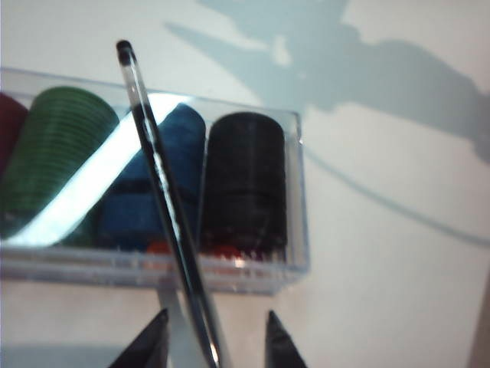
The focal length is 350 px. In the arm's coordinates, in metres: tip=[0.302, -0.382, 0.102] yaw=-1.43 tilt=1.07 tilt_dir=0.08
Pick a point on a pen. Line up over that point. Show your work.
Pen: at (200, 304)
Spot straight below the gripper: (215, 333)
Gap right in the picture ≈ -0.005 m
Gap up in the picture ≈ 0.009 m
Picture right, in the arm's axes = (cos(yaw), sin(yaw)) = (cos(-1.43), sin(-1.43)) = (0.140, -0.990)
Picture up, in the arm's axes = (-sin(yaw), cos(yaw)) = (0.990, 0.140)
Move = gap right * picture right + gap up * picture up = -0.005 * (0.140, -0.990) + 0.009 * (0.990, 0.140) = (0.008, 0.006) m
New position = tip + move = (0.302, -0.382) + (0.008, 0.006) = (0.310, -0.376) m
Distance to move = sqrt(0.008^2 + 0.006^2) = 0.010 m
Lined up before moving (within 0.02 m)? 0.010 < 0.02, so yes
